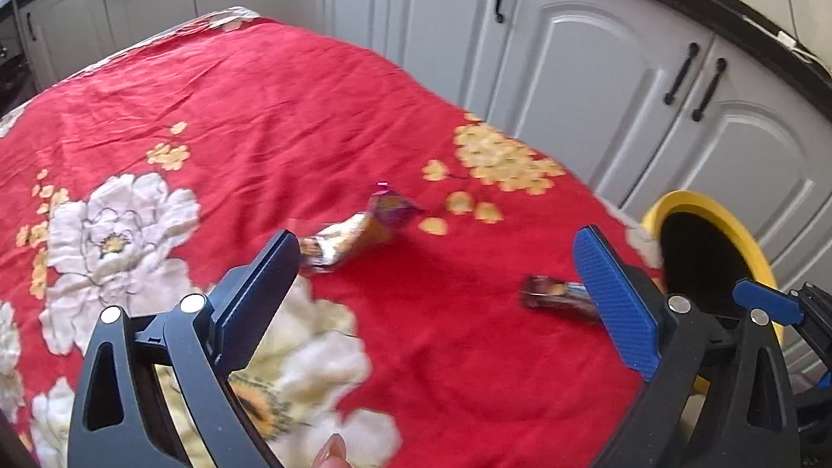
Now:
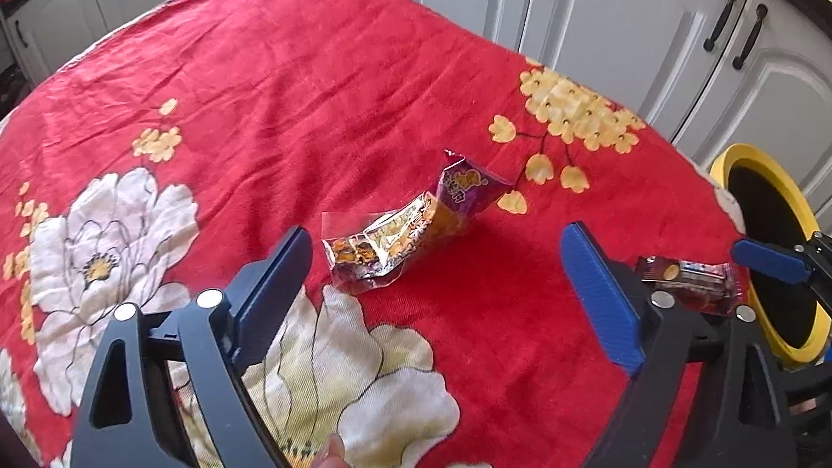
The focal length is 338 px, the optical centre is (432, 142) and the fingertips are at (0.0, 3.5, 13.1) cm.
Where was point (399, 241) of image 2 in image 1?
[341, 243]
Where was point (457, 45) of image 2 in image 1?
[411, 101]
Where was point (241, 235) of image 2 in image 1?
[231, 229]
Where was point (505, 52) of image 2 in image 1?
[450, 108]
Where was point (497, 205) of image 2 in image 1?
[418, 226]
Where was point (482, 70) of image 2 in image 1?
[428, 123]
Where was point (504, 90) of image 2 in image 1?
[442, 140]
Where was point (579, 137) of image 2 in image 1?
[498, 180]
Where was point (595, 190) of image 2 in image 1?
[504, 223]
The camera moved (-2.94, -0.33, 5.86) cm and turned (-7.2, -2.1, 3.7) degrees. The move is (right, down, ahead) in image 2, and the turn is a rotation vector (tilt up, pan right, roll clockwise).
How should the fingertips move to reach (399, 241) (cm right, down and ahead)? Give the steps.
In image 1: (341, 243)
Lens distortion: too large to triangulate
Depth by eye: about 13.5 cm
Right of the camera: about -1.4 cm
Down from the camera: about 4.1 cm
From the fingertips = (right, down, depth) - fingertips = (-1.4, 4.1, 13.5) - (0.0, 3.5, 13.1) = (-1.4, 0.6, 0.4) cm
Between the fingers? yes
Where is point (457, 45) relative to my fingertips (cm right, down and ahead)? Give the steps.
In image 1: (411, 101)
Lens distortion: small
With the camera's turn undone = (411, 101) rotated by (7.2, 2.1, -3.7) degrees = (419, 58)
Parallax in x = 419 - 457 = -38 px
Pixels from centre = 419 - 432 = -13 px
Depth = (focal length * move right - pixels from centre * move ahead) / parallax = (338 * (-2.94) - (-13) * 5.86) / (-38) = (-993.72 - (-76.18)) / (-38) = -917.54 / (-38) = 24.1 cm
Right of the camera: about 1.9 cm
Down from the camera: about -7.1 cm
From the fingertips = (right, down, depth) - fingertips = (1.9, -7.1, 24.1) - (0.0, 3.5, 13.1) = (1.9, -10.6, 11.0) cm
Between the fingers? no
